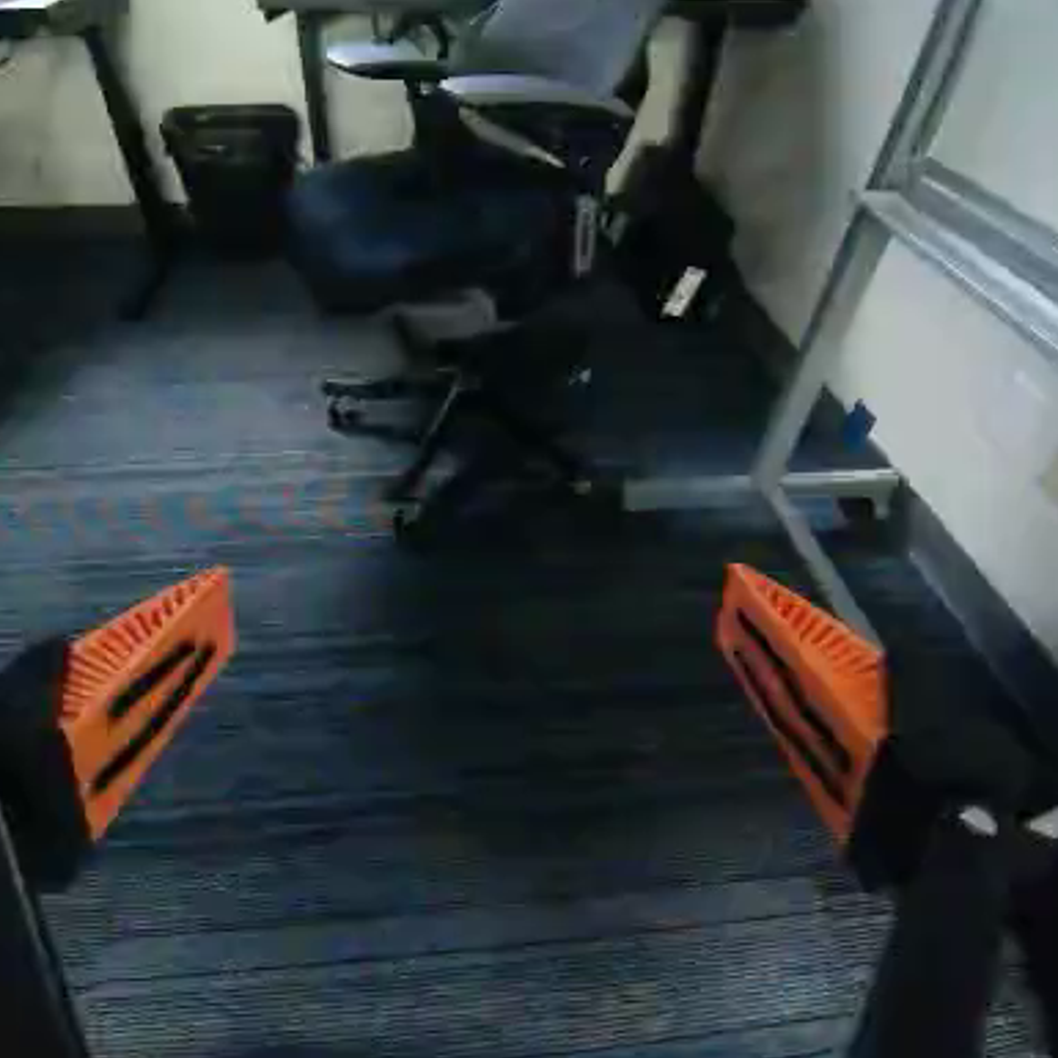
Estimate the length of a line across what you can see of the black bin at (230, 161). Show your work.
True size ≈ 43.2 cm
Edges: (230, 105), (230, 256)
Apparent size = 256 - 105 = 151 px
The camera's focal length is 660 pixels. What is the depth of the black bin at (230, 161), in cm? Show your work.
Depth = focal length * true size / apparent size = 660 * 43.2 / 151 = 188.8 cm
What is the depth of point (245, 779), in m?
0.94
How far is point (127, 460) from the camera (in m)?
1.41
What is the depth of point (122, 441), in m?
1.45
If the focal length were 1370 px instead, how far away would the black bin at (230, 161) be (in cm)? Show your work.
Depth = focal length * true size / apparent size = 1370 * 43.2 / 151 = 391.9 cm
